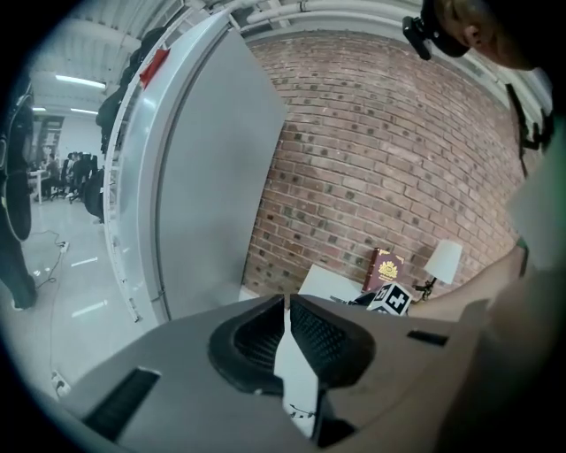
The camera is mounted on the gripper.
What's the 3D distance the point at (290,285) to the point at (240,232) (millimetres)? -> about 444 millimetres
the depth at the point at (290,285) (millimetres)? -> about 773 millimetres
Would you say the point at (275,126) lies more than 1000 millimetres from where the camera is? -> no
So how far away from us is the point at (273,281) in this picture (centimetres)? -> about 81.3 centimetres
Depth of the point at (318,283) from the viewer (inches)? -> about 21.4 inches
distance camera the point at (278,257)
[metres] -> about 0.780 metres
